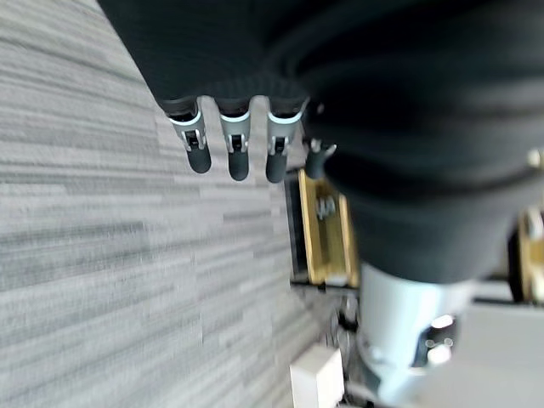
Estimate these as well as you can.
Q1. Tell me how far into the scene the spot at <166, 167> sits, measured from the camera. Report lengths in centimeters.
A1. 76.1 cm.

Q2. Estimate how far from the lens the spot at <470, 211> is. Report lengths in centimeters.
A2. The spot at <470, 211> sits about 6.1 cm away.

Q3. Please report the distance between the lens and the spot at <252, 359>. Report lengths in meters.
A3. About 1.015 m from the camera.

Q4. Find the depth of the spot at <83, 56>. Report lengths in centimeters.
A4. About 59.7 cm.

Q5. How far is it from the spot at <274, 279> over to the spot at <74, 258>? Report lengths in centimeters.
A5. Looks like 74.1 cm.

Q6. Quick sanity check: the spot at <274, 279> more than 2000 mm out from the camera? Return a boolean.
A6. false

